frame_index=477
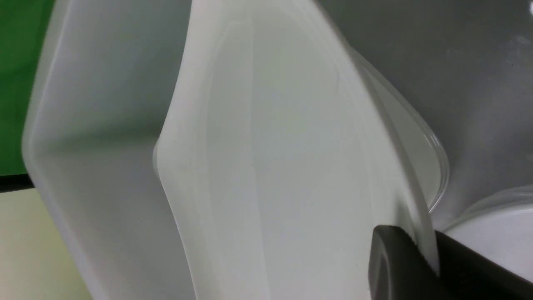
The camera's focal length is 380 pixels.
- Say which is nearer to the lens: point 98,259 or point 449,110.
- point 449,110
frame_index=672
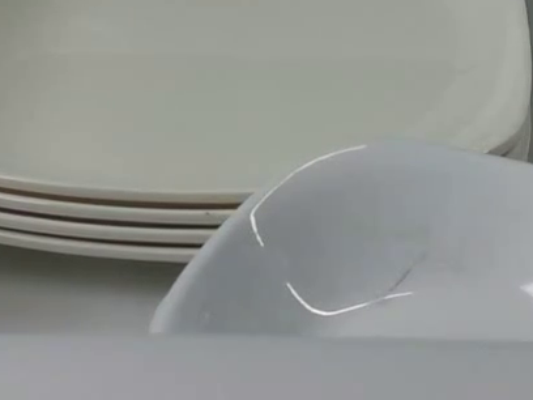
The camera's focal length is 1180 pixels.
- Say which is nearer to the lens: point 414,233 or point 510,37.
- point 414,233
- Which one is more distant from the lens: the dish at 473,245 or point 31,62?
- point 31,62
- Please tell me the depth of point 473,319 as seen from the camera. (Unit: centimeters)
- 28.5 centimetres
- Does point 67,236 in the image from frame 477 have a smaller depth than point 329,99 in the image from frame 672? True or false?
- true
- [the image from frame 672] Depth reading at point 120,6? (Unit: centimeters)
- 48.2 centimetres
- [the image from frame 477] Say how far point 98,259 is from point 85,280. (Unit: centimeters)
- 2.1 centimetres
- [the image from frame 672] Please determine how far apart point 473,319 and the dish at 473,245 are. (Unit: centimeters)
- 2.0 centimetres
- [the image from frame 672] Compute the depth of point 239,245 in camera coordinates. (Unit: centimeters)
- 27.6 centimetres
